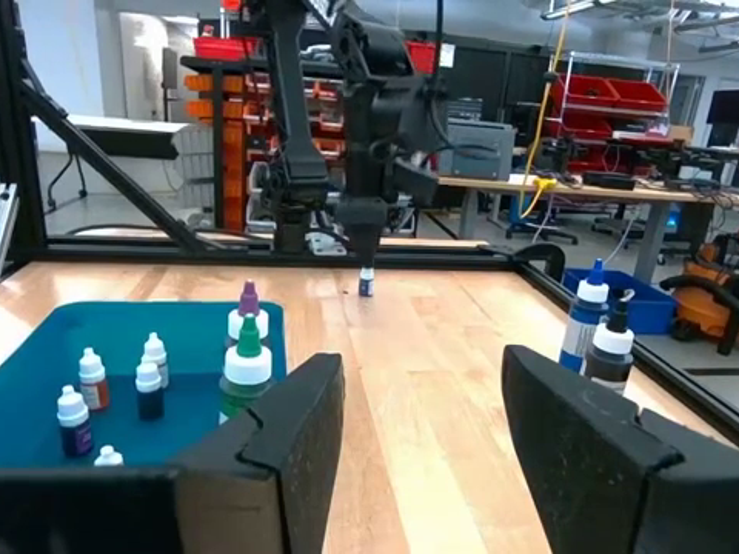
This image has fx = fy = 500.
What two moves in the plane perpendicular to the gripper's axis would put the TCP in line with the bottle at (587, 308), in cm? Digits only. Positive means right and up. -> (19.6, -14.1)
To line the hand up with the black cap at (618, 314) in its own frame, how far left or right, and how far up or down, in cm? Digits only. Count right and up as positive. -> (17.7, -10.5)
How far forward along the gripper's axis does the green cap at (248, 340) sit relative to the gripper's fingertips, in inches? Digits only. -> 6.6
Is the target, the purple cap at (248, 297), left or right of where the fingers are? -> left
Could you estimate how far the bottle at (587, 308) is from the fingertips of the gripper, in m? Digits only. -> 0.424
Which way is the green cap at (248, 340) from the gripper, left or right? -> left
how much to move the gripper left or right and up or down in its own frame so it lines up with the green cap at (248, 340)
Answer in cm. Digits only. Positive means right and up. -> (-8.6, -8.2)
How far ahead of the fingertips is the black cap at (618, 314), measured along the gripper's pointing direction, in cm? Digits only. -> 25.5
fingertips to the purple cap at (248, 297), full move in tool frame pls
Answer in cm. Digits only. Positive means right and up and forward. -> (-9.8, -7.7, 22.1)
